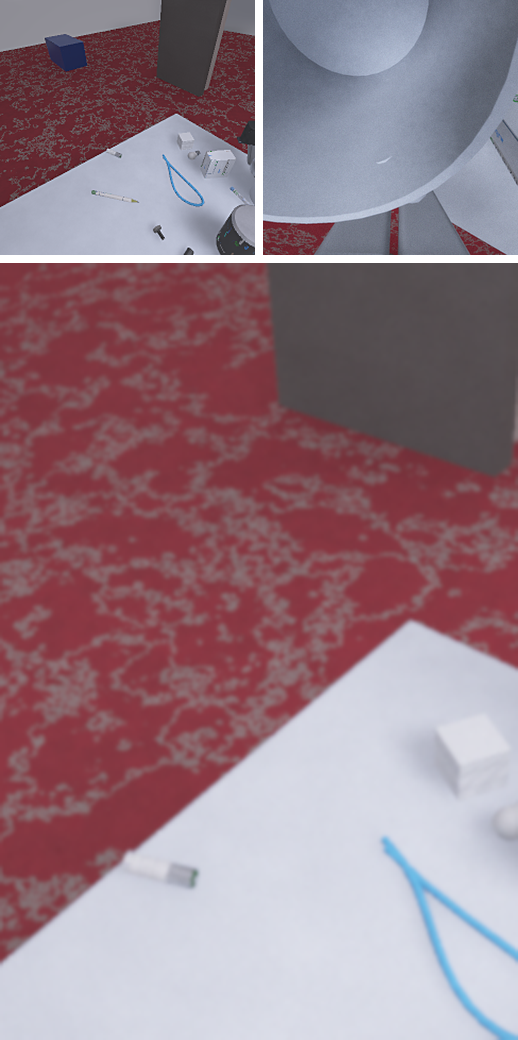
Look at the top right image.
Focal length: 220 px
camera to the mug @ (366,99) distance pls
In millimetres, please.
Answer: The mug @ (366,99) sits about 114mm away.
From the camera's point of view, is the point at (294,234) or the point at (485,145) farther away?
Answer: That would be the point at (294,234).
Tell me which of the point at (323,17) and the point at (320,119) is more distant from the lens.
Answer: I'd go with the point at (323,17).
Of the point at (477,228) and the point at (374,26), which is a longer way from the camera?
Answer: The point at (477,228) sits farther back.
Need depth of the point at (448,212) from the camera. In millimetres, please.
Answer: 241mm.
